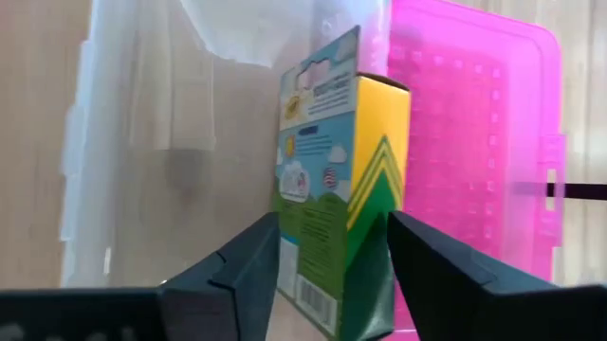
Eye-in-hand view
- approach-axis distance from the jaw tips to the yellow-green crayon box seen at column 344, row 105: 1.2 centimeters.
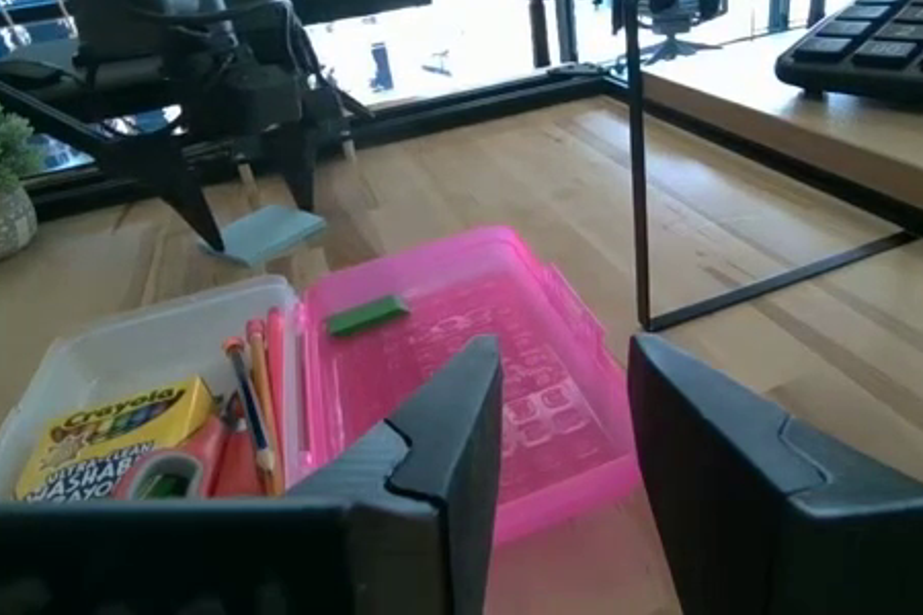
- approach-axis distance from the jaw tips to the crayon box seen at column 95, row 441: 15.0 centimeters.
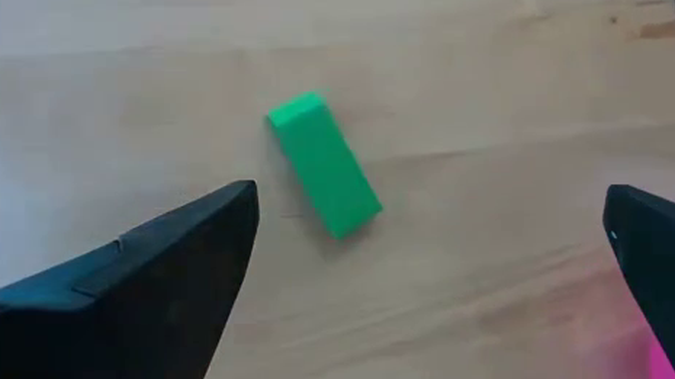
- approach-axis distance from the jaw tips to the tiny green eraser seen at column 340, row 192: 4.8 centimeters.
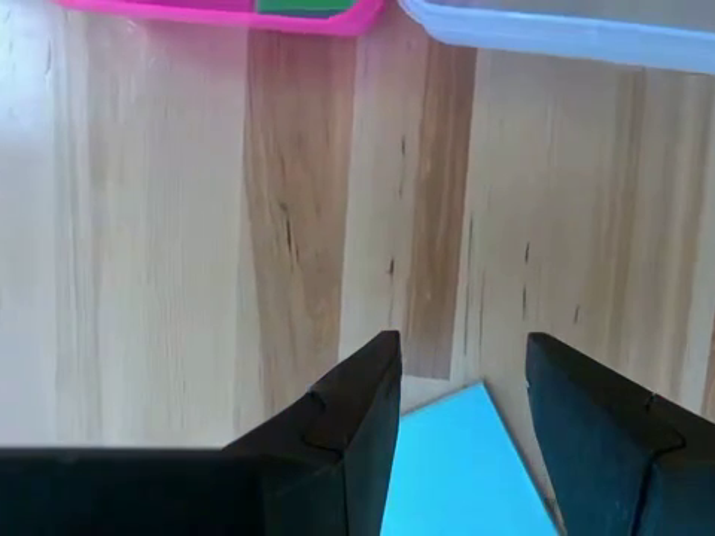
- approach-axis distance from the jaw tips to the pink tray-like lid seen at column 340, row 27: 8.1 centimeters.
